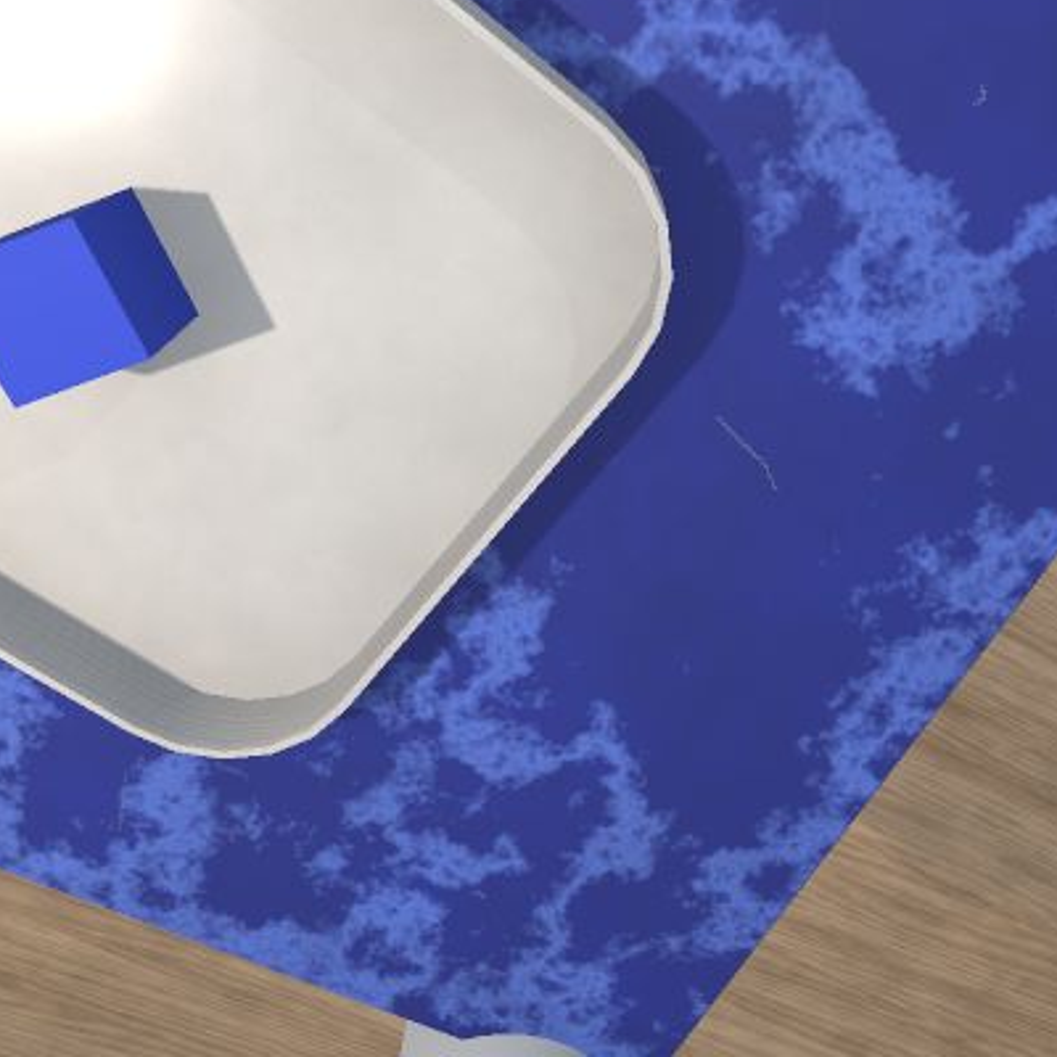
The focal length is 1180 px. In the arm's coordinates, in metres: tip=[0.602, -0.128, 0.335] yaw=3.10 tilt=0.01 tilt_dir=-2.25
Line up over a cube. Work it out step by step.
Cube: pixel (70, 297)
Going straight down, the gripper lands at: (606, 159)
Gap right in the picture ~ -0.129 m
Gap up in the picture ~ -0.030 m
Picture right, in the arm's axes = (cos(yaw), sin(yaw)) = (cos(3.10), sin(3.10)) = (-0.999, 0.042)
Picture up, in the arm's axes = (-sin(yaw), cos(yaw)) = (-0.042, -0.999)
Move = gap right * picture right + gap up * picture up = -0.129 * (-0.999, 0.042) + (-0.030) * (-0.042, -0.999) = (0.130, 0.025) m
Goal = tip + move = (0.602, -0.128) + (0.130, 0.025) = (0.732, -0.103) m
Length of the move = sqrt(0.130**2 + 0.025**2) = 0.132 m
Lined up before the move (within 0.02 m)? 0.132 >= 0.02, so no
